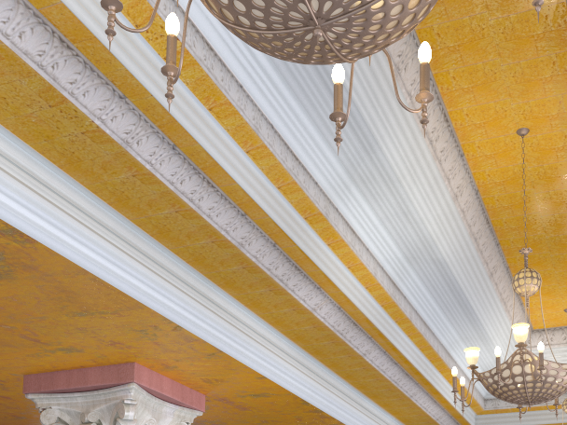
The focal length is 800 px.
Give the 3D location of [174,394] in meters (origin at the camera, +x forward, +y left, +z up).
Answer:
(6.43, 0.89, -1.42)

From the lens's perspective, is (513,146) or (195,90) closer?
(195,90)

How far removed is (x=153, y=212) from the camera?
5.14 meters

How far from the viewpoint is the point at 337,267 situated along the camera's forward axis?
20.8 ft

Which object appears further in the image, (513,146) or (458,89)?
(513,146)

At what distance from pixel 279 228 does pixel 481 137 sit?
1.90 m

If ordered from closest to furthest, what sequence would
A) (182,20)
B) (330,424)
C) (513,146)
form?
(182,20)
(513,146)
(330,424)

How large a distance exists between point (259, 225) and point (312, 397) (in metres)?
2.19

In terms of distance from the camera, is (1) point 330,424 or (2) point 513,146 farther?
(1) point 330,424

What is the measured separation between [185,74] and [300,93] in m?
0.91

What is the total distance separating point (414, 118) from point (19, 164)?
269 cm

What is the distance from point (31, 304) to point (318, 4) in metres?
3.43

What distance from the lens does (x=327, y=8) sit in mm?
2149

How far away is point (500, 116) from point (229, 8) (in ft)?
14.2

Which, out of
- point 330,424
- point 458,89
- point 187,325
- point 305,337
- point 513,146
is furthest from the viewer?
point 330,424

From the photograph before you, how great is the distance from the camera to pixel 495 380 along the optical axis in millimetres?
5369

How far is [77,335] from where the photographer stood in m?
5.50

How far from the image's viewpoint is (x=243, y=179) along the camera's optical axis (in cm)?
507

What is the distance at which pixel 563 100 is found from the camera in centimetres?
601

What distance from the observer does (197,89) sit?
4579mm

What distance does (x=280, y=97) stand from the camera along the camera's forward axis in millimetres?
5099

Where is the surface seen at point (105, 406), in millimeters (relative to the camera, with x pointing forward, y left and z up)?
(6142, 1389, -1448)

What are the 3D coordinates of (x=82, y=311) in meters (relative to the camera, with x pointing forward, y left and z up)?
(5.08, 1.24, -0.60)
